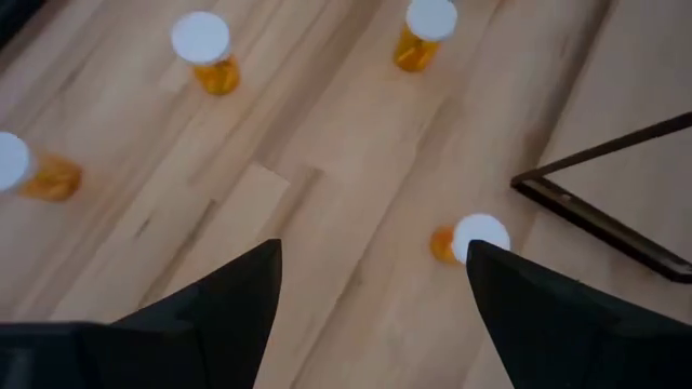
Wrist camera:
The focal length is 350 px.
To line the gripper up with the orange medicine bottle @ column 424, row 27, it needs to move 56 mm to the right.
Depth-wise, along the approach, the orange medicine bottle @ column 424, row 27 lies in front of the fingers by 245 mm.
The in-plane displacement between the gripper axis and the white cap @ column 200, row 32 amounts to 130 mm to the left and 85 mm up.
The distance from the camera to the white cap @ column 200, row 32 is 281 mm.
In the gripper's frame, the orange medicine bottle @ column 424, row 27 sits relative to its pointing line, up or down, at 92 mm up.
